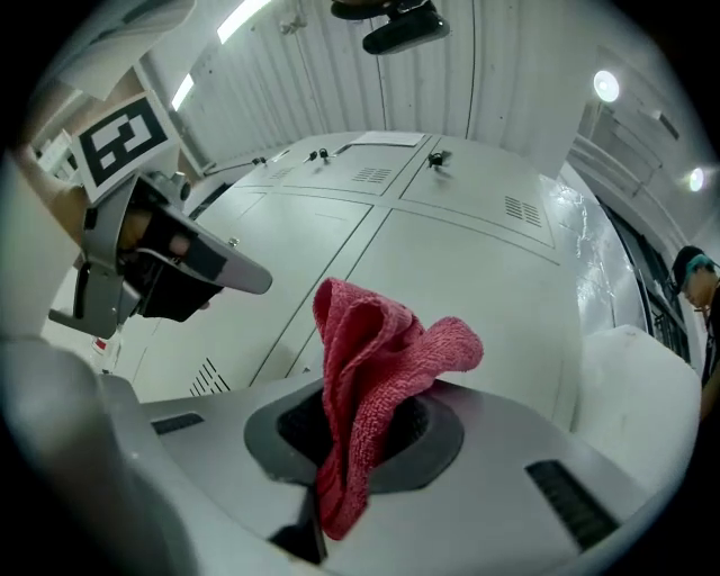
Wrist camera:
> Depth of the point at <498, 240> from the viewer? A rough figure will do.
roughly 180 millimetres
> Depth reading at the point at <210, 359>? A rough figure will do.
roughly 170 millimetres
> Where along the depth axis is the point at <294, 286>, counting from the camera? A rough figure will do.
roughly 199 millimetres
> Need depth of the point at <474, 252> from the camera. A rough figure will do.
roughly 179 millimetres
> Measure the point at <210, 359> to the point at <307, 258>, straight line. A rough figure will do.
roughly 191 millimetres
